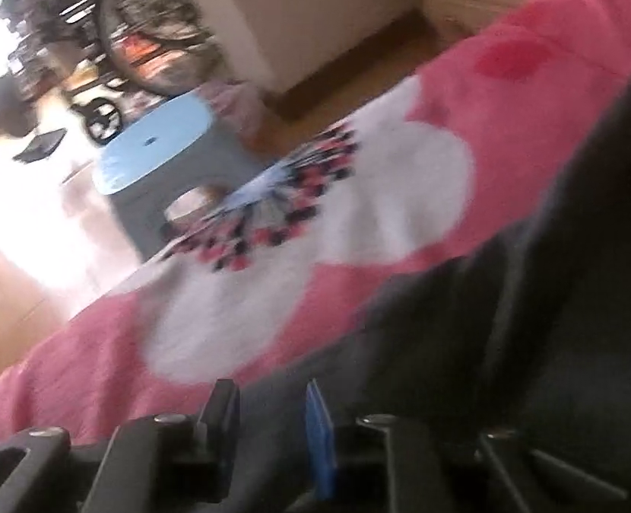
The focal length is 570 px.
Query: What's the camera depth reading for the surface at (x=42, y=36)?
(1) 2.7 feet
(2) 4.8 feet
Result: (2) 4.8 feet
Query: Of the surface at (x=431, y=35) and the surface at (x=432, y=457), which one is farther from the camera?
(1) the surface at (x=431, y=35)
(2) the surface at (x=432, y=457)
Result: (1) the surface at (x=431, y=35)
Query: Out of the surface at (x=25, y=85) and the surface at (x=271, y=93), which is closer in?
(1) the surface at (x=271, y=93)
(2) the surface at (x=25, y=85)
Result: (1) the surface at (x=271, y=93)
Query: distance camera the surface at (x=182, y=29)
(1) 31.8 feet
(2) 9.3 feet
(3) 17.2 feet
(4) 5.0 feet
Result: (4) 5.0 feet
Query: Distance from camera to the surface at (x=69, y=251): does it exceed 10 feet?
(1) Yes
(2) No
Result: (2) No
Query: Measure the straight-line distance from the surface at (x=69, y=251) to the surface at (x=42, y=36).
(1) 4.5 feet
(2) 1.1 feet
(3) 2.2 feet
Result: (3) 2.2 feet
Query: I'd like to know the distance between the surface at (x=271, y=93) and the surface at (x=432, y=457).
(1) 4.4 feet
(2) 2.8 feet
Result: (1) 4.4 feet
